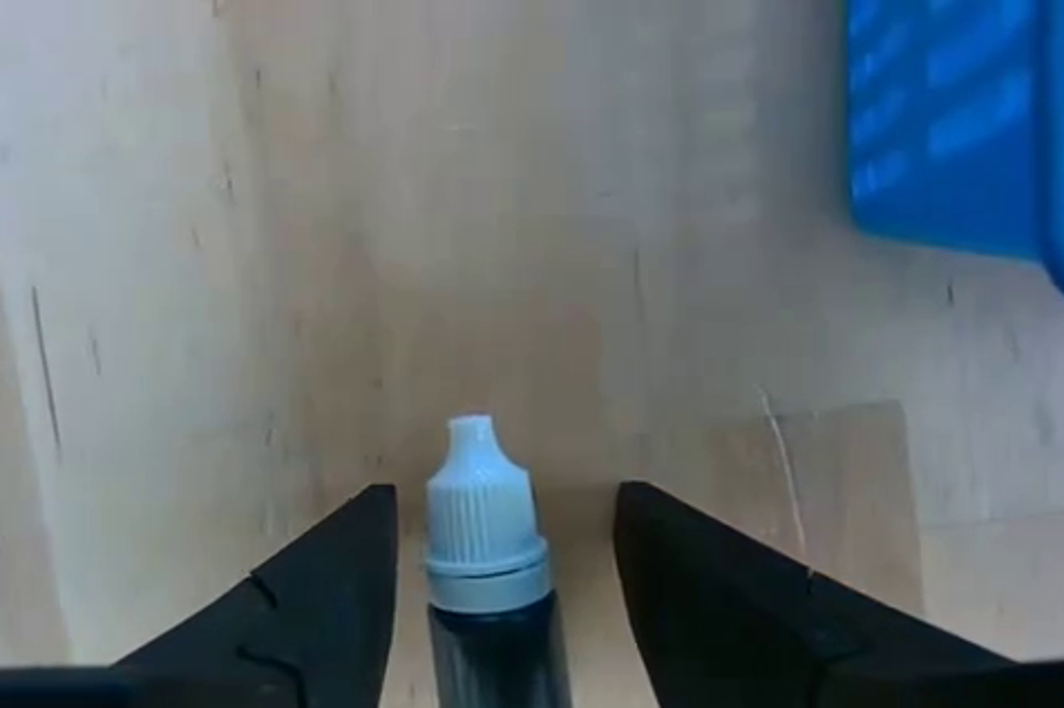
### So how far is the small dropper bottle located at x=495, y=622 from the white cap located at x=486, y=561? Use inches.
0.3 in.

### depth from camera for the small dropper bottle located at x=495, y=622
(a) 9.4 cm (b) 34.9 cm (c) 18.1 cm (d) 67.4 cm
(a)

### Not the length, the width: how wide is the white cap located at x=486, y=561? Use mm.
14 mm.

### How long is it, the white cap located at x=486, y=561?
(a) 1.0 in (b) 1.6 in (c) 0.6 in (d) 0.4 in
(a)

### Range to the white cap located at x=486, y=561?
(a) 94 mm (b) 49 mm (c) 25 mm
(a)

